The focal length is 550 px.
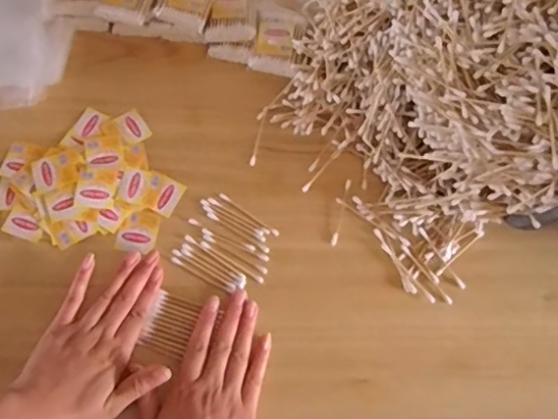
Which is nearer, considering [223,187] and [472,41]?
[472,41]

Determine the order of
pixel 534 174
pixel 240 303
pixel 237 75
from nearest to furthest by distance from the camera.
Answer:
pixel 534 174
pixel 240 303
pixel 237 75

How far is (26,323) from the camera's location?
0.519 meters

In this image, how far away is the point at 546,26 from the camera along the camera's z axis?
1.612 feet

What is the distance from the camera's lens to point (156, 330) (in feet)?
1.726

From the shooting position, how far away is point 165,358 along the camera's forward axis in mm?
514

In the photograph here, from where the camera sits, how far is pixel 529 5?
1.640 feet

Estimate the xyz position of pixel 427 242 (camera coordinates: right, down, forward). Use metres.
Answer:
(0.150, 0.031, 0.578)

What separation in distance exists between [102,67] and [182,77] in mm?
91

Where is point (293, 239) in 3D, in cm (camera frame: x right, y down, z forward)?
(1.3, 2.9, 56.9)

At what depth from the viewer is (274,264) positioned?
558 millimetres

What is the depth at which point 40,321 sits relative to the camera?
0.520m

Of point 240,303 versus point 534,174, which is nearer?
point 534,174

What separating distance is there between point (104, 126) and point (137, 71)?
7.7 centimetres

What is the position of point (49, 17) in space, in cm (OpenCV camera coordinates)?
(-25.7, -21.5, 57.7)

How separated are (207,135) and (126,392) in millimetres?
263

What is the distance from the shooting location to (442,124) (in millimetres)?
506

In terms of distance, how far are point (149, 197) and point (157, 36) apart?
0.195 m

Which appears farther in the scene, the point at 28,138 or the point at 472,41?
the point at 28,138

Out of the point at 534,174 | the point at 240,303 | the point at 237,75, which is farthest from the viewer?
the point at 237,75

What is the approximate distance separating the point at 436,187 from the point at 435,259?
72mm

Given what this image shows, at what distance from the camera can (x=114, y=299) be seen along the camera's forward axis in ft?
1.685

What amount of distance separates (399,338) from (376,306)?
0.112 ft
